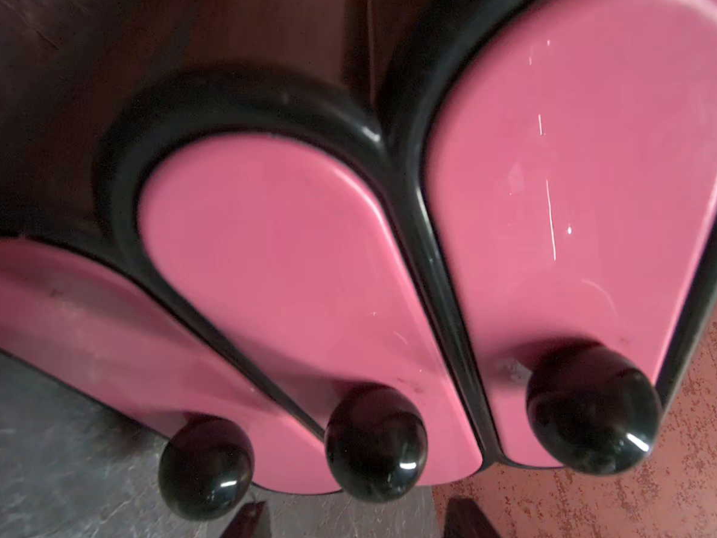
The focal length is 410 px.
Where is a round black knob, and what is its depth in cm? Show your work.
Pixel: (594, 401)
Edge pixels: (550, 453), (636, 367)
Size in pixels = sqrt((636 - 550)^2 + (453 - 367)^2) = 122 px
Physical size: about 2.9 cm
Depth = focal length * physical size / size in pixels = 410 * 2.9 / 122 = 9.7 cm
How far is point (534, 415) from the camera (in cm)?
10.9
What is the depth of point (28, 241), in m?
0.081
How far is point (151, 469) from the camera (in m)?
0.156
